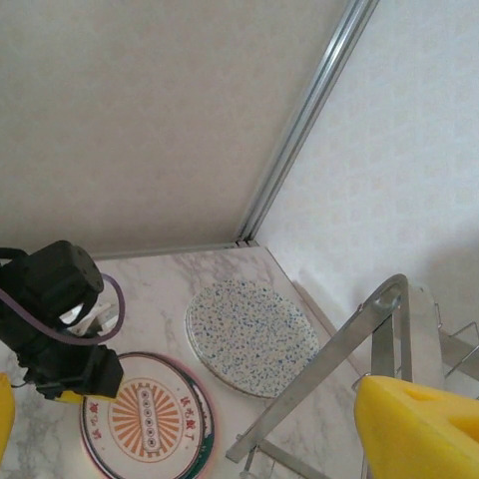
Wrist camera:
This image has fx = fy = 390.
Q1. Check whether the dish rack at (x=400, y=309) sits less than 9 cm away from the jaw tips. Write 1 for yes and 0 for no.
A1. 0

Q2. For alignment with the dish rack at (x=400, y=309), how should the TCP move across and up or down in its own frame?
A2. 14.5 cm to the right, 8.0 cm down

